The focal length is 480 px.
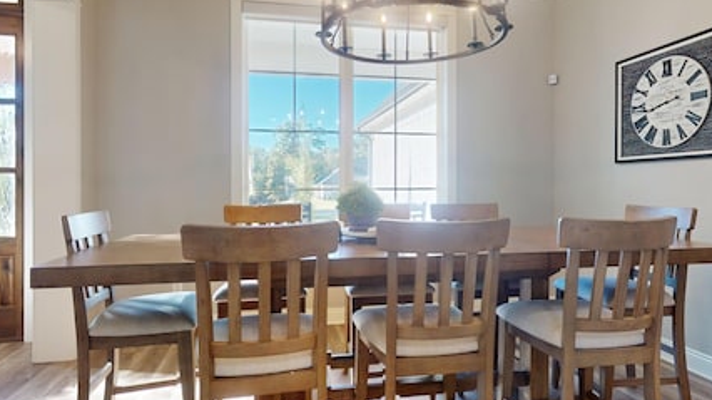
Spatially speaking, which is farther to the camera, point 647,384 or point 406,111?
point 406,111

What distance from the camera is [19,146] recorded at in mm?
3261

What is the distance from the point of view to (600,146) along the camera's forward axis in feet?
11.5

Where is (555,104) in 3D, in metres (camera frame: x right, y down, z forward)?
(1.67, -0.80, 4.00)

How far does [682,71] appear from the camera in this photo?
278cm

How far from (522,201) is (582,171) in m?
0.52

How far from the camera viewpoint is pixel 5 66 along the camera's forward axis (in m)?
3.26

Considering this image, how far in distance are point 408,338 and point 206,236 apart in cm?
75

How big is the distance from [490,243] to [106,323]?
1.45m

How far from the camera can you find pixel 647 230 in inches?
61.3

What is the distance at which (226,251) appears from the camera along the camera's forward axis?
4.44ft

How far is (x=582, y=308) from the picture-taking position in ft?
6.95

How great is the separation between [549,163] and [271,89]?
237cm

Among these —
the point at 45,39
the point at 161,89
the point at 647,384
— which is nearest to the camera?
the point at 647,384

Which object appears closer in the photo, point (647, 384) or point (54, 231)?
point (647, 384)

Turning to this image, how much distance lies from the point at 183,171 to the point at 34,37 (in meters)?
1.19

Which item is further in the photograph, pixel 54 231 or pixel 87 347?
pixel 54 231

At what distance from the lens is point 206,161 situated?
137 inches

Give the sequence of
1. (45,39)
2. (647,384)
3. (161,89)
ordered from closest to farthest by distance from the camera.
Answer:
(647,384) → (45,39) → (161,89)

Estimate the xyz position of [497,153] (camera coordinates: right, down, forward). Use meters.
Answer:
(1.17, -0.39, 3.96)

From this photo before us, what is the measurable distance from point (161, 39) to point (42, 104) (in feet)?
2.98

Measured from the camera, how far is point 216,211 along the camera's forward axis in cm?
352

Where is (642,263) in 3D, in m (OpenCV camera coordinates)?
(0.96, 0.21, 1.61)
